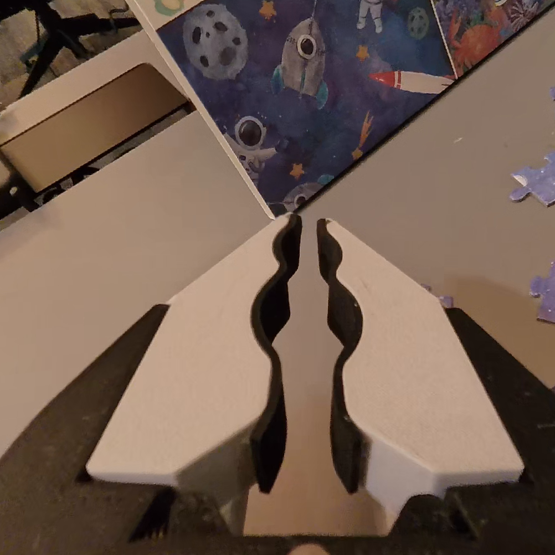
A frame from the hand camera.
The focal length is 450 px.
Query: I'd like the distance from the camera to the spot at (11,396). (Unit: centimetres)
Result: It's roughly 24.8 cm from the lens.
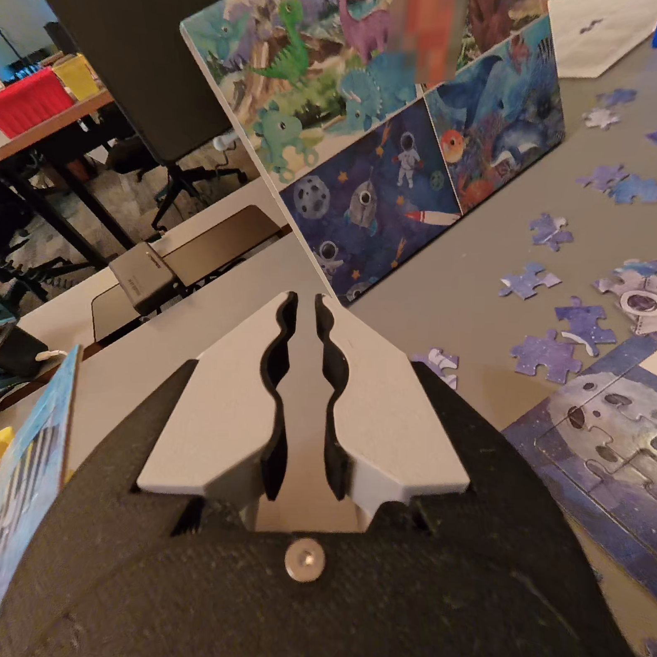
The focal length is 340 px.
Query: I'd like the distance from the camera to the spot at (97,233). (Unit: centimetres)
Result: It's roughly 236.0 cm from the lens.
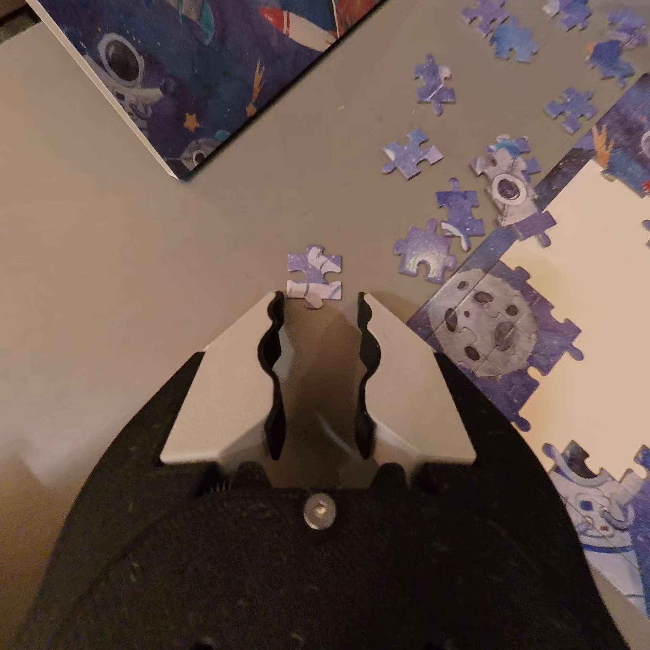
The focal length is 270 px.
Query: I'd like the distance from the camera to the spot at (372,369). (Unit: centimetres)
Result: It's roughly 10.7 cm from the lens.
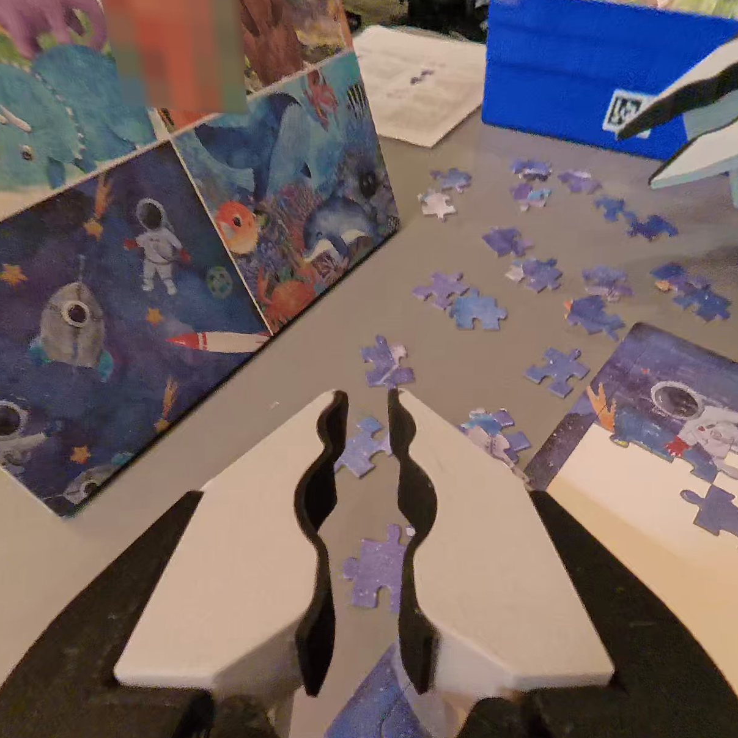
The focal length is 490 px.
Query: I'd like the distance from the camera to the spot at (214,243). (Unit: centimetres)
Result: It's roughly 27.6 cm from the lens.
